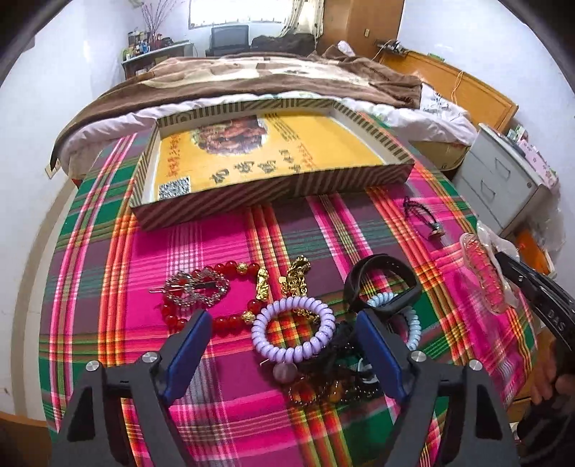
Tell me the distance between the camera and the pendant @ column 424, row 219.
Approx. 225 millimetres.
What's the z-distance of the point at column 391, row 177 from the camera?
Approx. 243 millimetres.
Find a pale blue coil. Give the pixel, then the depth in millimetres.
column 412, row 323, 146 millimetres
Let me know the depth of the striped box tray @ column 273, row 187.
Approx. 196 millimetres.
